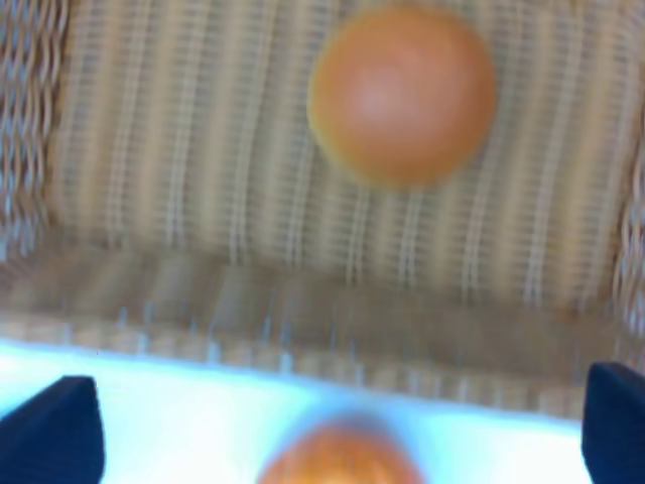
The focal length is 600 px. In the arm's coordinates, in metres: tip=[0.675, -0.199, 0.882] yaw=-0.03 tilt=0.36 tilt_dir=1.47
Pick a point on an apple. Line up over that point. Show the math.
Apple: pixel (403, 93)
Where the gripper would land: (327, 324)
Error right in the image ≈ 0.027 m
Error up in the image ≈ 0.079 m
Image right, in the arm's axes = (cos(yaw), sin(yaw)) = (cos(-0.03), sin(-0.03)) = (1.000, -0.030)
Image up, in the arm's axes = (-sin(yaw), cos(yaw)) = (0.030, 1.000)
Move = error right * image right + error up * image up = 0.027 * (1.000, -0.030) + 0.079 * (0.030, 1.000) = (0.029, 0.078) m
Target = tip + move = (0.675, -0.199) + (0.029, 0.078) = (0.704, -0.121) m
Distance to move = sqrt(0.029^2 + 0.078^2) = 0.083 m
Already lined up (within 0.02 m)? 0.083 >= 0.02, so no
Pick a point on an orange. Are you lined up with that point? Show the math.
Orange: pixel (338, 463)
Where the gripper would land: (327, 324)
Error right in the image ≈ 0.004 m
Error up in the image ≈ -0.055 m
Image right, in the arm's axes = (cos(yaw), sin(yaw)) = (cos(-0.03), sin(-0.03)) = (1.000, -0.030)
Image up, in the arm's axes = (-sin(yaw), cos(yaw)) = (0.030, 1.000)
Move = error right * image right + error up * image up = 0.004 * (1.000, -0.030) + (-0.055) * (0.030, 1.000) = (0.002, -0.055) m
Target = tip + move = (0.675, -0.199) + (0.002, -0.055) = (0.677, -0.254) m
Distance to move = sqrt(0.002^2 + (-0.055)^2) = 0.055 m
Lined up (within 0.02 m)? 0.055 >= 0.02, so no
